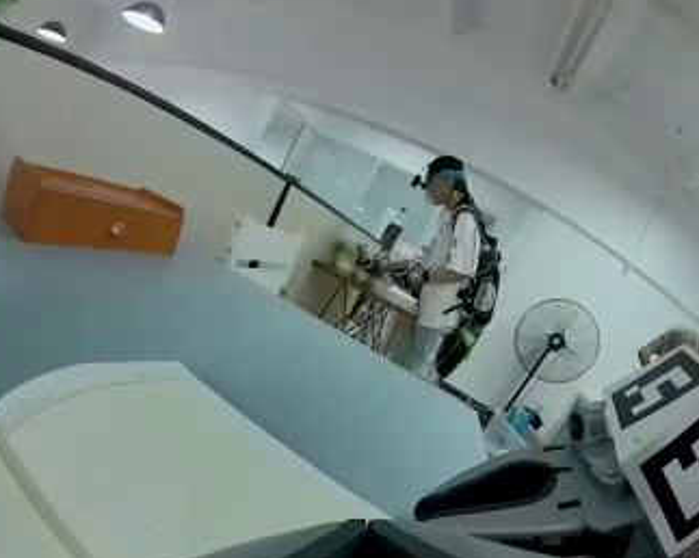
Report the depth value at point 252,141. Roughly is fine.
roughly 3.8 meters
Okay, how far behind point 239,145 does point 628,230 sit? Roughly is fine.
roughly 1.8 meters
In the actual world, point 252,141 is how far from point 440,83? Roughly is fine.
roughly 2.2 meters
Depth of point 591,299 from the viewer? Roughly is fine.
roughly 2.8 meters
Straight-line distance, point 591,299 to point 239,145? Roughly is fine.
roughly 3.4 meters
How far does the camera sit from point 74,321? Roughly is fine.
roughly 0.2 meters
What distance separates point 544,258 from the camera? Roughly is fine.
roughly 3.0 meters
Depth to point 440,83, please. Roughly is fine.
roughly 3.3 meters
